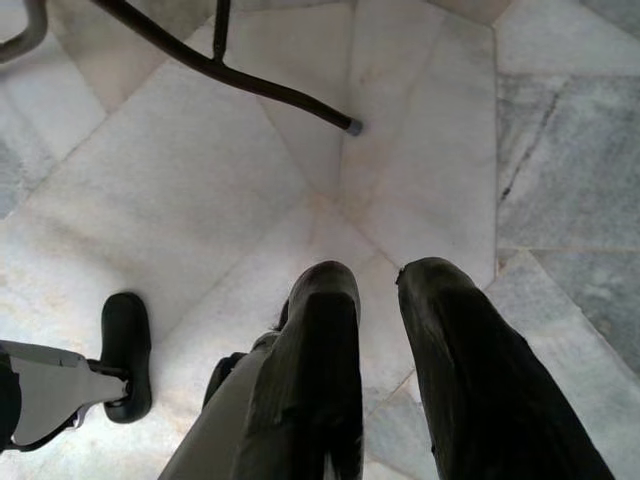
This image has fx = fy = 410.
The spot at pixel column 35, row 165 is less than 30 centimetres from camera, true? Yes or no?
No
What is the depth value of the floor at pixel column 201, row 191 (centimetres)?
Close to 64 centimetres.
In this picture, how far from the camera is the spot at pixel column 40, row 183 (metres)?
0.64 metres from the camera.
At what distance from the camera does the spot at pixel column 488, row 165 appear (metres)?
I'd say 0.65 metres.
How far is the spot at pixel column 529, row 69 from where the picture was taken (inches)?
It's roughly 26 inches from the lens.
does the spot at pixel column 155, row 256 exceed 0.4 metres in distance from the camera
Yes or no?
Yes
